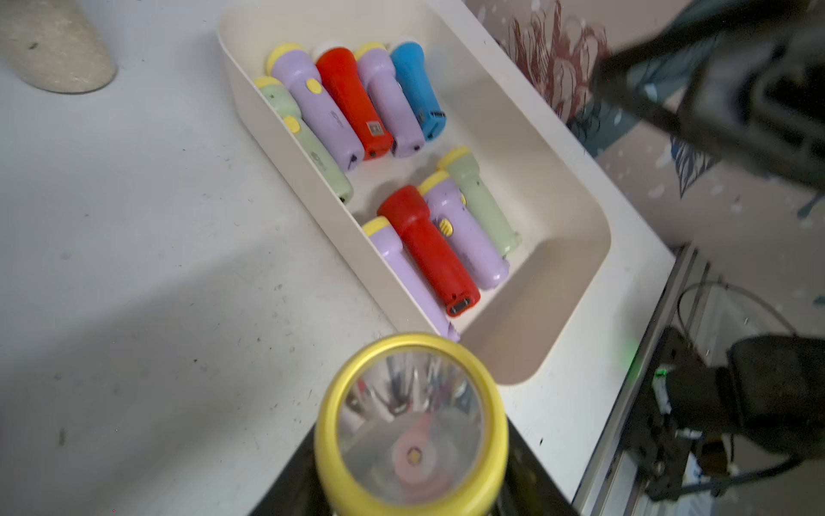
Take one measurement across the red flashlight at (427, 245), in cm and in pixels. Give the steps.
Actual span ≈ 11.7 cm
Endpoints: (392, 194), (470, 306)
Span in the image = √((470 − 392)² + (306 − 194)²) = 136 px
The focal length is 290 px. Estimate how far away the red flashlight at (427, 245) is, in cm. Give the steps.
Depth = focal length × actual span ÷ span in the image = 290 × 11.7 ÷ 136 = 24.9 cm
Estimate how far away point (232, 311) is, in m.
0.219
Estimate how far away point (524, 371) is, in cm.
21.1
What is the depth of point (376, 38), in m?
0.347
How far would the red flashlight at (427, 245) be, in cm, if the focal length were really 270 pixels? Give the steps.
Depth = focal length × actual span ÷ span in the image = 270 × 11.7 ÷ 136 = 23.2 cm
